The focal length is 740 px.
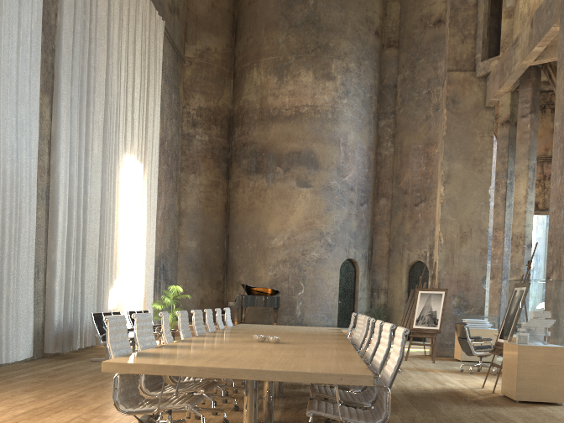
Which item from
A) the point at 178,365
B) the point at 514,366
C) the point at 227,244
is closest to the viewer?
the point at 178,365

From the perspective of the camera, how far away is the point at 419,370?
520 inches

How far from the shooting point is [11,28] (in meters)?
11.0

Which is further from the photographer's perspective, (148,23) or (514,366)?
(148,23)

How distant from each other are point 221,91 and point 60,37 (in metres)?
13.0

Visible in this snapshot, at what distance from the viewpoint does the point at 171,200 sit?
23.2 m

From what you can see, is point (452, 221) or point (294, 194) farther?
point (294, 194)

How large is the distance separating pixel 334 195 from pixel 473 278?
792 cm

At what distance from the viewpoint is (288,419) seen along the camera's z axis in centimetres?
707

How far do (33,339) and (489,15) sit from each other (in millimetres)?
12438

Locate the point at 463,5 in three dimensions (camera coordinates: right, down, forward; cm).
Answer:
(406, -457, 1799)

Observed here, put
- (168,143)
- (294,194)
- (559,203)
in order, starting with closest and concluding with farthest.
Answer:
(559,203)
(168,143)
(294,194)

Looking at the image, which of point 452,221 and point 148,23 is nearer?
point 452,221

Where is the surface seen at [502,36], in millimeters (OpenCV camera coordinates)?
(4697, -3680, 17065)

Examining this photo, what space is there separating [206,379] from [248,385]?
1329 millimetres

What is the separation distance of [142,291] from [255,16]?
1113cm

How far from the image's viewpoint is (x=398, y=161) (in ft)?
84.2

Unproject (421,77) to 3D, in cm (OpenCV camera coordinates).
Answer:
(445, -422, 2515)

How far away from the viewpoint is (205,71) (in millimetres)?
25429

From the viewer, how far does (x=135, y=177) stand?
18.1m

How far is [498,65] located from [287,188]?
357 inches

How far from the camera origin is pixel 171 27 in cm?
2297

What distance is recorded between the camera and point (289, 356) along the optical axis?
17.4 ft
